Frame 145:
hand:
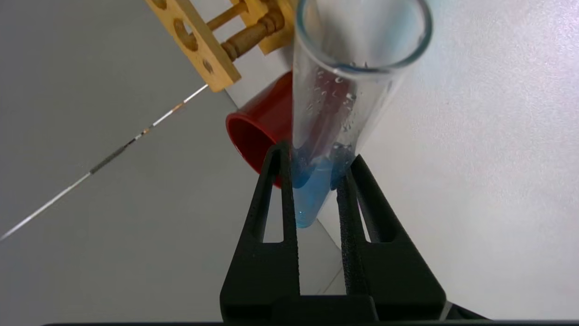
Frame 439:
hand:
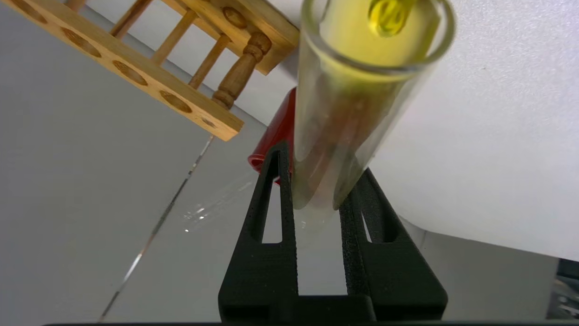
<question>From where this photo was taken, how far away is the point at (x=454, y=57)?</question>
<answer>16.6 cm.</answer>
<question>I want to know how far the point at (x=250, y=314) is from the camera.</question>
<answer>6.8 cm.</answer>
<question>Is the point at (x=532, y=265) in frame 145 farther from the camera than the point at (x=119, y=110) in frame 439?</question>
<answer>No.</answer>
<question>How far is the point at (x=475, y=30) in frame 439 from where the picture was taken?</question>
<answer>14.6 cm.</answer>
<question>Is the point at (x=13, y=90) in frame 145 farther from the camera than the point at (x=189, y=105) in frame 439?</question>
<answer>Yes.</answer>
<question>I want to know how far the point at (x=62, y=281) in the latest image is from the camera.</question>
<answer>32.7 cm.</answer>
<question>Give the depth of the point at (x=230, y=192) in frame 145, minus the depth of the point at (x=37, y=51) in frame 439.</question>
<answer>11.6 cm.</answer>
